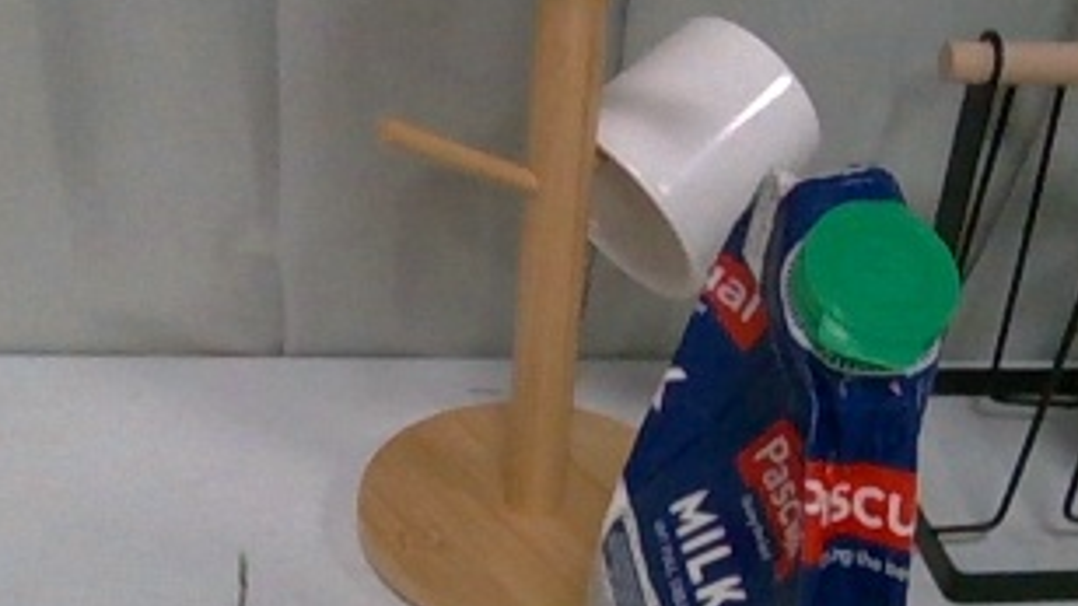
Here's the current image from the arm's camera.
- Hey, how wide's the green cap near (876, 274)?
- 1.2 inches
